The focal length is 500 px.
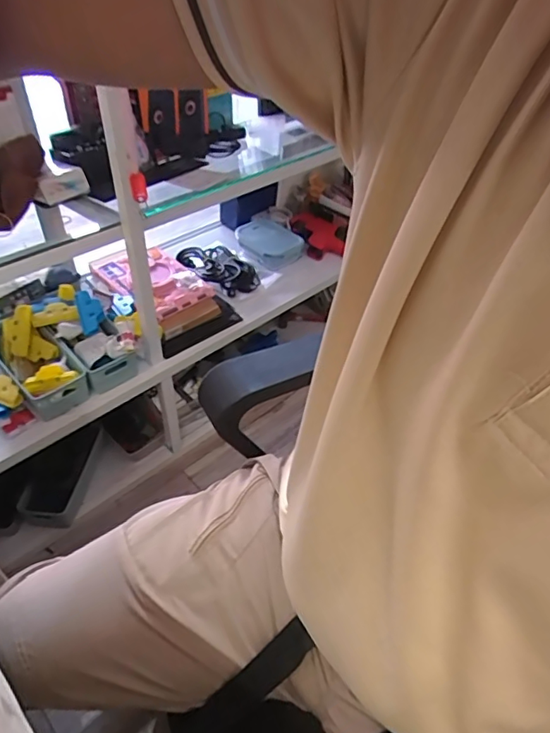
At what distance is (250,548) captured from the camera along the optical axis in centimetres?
46.3

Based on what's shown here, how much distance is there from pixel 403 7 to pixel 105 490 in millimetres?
1135

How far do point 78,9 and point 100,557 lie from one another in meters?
0.455

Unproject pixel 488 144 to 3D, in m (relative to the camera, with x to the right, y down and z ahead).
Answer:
(0.073, -0.076, 0.171)

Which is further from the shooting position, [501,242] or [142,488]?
[142,488]

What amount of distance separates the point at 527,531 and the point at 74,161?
3.113ft

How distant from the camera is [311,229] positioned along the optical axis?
1.363 meters

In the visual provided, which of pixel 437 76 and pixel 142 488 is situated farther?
pixel 142 488

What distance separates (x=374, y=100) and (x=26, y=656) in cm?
52.6

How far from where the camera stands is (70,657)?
0.456m

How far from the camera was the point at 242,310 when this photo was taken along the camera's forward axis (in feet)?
3.871

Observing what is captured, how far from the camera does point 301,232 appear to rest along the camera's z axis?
134.1 cm

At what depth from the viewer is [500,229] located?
0.578 feet

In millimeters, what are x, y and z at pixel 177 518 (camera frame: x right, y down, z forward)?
(-96, 150, 493)

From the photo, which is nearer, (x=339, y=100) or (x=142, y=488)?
(x=339, y=100)

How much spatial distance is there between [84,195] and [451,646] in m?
0.916

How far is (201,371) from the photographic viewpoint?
1270mm

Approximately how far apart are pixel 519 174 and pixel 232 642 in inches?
17.14

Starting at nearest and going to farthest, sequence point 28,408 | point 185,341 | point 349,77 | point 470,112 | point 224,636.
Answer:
point 470,112 < point 349,77 < point 224,636 < point 28,408 < point 185,341

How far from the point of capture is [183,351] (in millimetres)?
1054

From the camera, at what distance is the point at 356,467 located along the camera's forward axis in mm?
257

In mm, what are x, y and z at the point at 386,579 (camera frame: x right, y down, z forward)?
(61, 116, 273)

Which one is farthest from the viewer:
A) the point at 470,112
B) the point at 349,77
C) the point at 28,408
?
the point at 28,408
